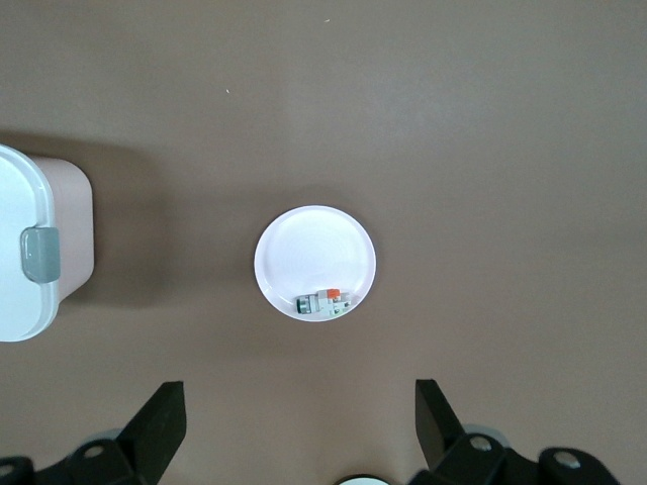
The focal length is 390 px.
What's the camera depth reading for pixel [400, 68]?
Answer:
54.8 centimeters
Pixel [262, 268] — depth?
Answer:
60.4 centimeters
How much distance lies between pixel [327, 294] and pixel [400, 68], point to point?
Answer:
34.8 centimeters
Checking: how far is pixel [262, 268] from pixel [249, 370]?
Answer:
18.8 centimeters
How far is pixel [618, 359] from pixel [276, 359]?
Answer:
58.5 centimeters
